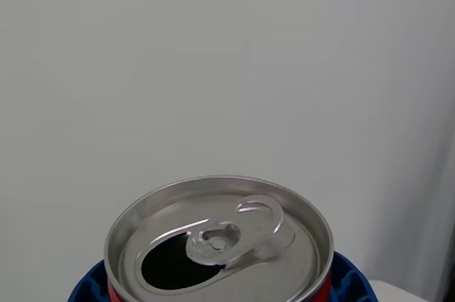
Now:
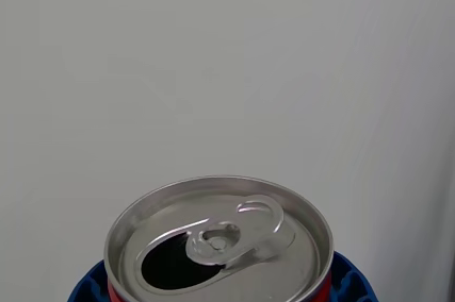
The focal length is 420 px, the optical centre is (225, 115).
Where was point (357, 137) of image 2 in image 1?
[371, 103]
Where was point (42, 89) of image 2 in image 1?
[135, 74]
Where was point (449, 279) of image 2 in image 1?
[451, 228]
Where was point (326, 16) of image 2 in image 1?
out of view
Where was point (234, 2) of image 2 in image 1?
out of view
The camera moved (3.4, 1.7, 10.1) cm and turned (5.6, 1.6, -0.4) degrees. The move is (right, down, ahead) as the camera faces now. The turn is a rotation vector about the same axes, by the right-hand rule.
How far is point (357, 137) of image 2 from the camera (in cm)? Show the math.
Same point in image 1: (371, 103)
Lens distortion: small
Corrected for the turn = (371, 103) rotated by (-5.6, -1.6, 0.4) degrees = (358, 145)
Shift in y = 145 - 137 = 8 px, too small to triangulate
Depth by eye ≈ 65.1 cm
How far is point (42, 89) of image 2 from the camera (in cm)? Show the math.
Same point in image 1: (135, 74)
Lens distortion: small
Corrected for the turn = (135, 74) rotated by (-5.6, -1.6, 0.4) degrees = (123, 114)
Shift in x = 123 - 42 = 81 px
Pixels from centre = 123 - 225 = -102 px
Depth = (focal length × move right - pixels from centre × move ahead) / shift = (420 × 3.4 - (-102) × 10.1) / 81 = (1428 - (-1030.2)) / 81 = 2458.2 / 81 = 30.3 cm
